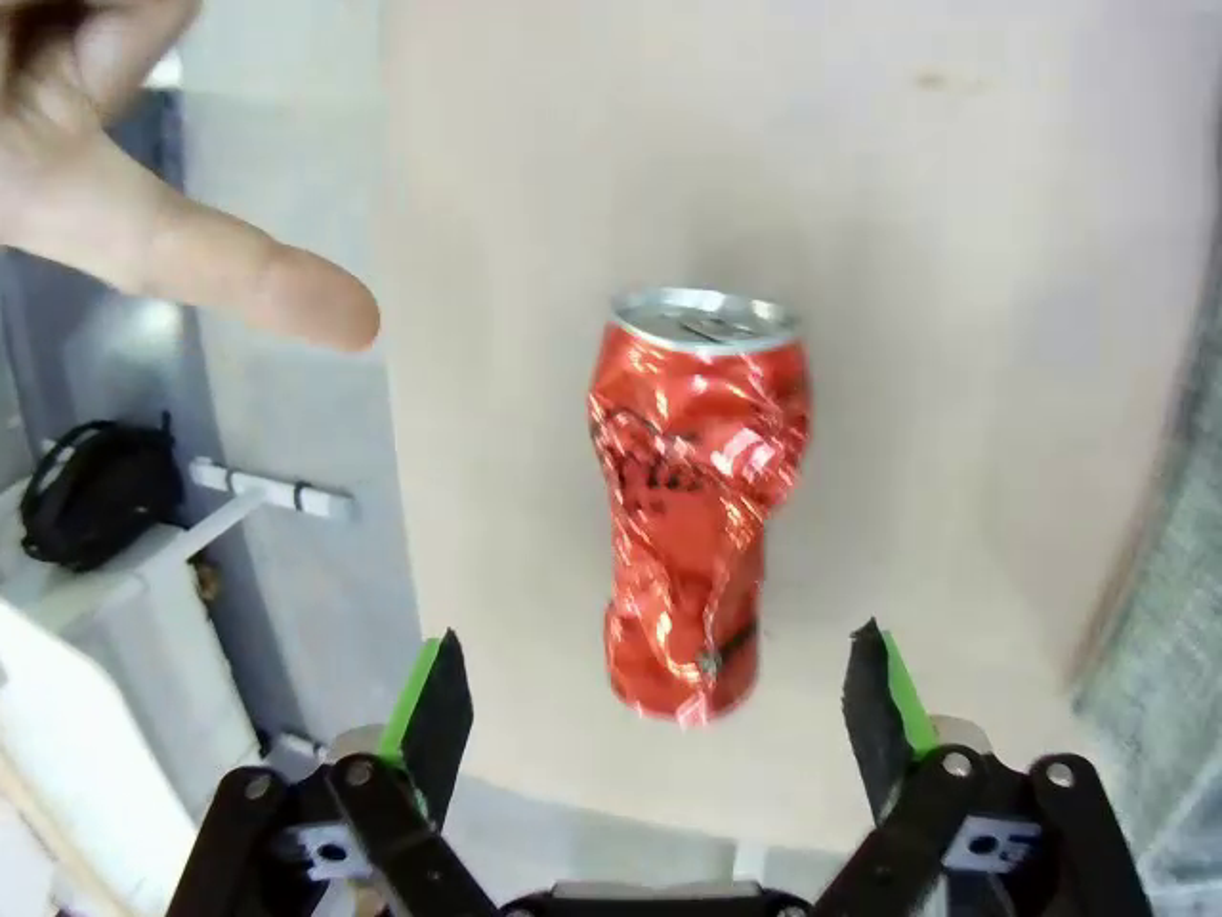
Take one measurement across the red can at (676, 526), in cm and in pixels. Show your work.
True span ≈ 12.6 cm
Edges: (639, 712), (723, 294)
Apparent span = √((723 − 639)² + (712 − 294)²) = 426 px
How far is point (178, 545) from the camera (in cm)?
135.2
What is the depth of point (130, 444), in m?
1.581
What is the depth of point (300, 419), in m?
1.457
